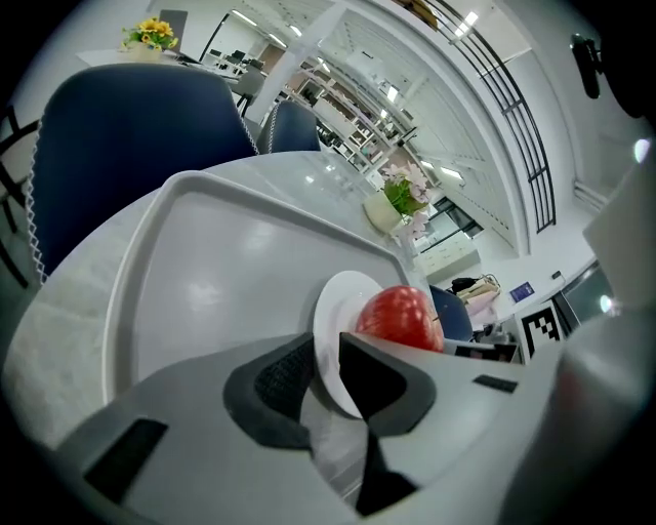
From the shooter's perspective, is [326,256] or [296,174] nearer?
[326,256]

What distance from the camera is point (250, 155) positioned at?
292mm

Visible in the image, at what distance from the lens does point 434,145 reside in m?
3.269

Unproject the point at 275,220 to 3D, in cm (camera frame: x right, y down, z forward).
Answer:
(-5.5, -4.2, 15.9)

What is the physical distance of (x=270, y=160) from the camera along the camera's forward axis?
0.248 m

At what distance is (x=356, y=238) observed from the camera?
239 mm

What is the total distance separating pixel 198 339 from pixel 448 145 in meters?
4.903

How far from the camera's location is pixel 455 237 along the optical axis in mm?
3565

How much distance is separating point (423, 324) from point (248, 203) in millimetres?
191

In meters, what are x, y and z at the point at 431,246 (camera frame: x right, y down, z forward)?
(3.125, -0.413, 4.163)

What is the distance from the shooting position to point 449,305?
0.714 metres

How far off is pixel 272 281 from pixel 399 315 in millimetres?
108

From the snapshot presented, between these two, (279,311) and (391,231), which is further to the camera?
(391,231)

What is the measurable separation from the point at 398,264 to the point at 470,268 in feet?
14.484

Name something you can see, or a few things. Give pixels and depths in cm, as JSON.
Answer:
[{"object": "apple", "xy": [399, 316], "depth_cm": 11.5}]

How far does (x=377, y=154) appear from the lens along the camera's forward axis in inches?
87.43

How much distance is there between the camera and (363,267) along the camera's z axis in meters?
0.243

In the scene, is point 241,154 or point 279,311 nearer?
point 279,311
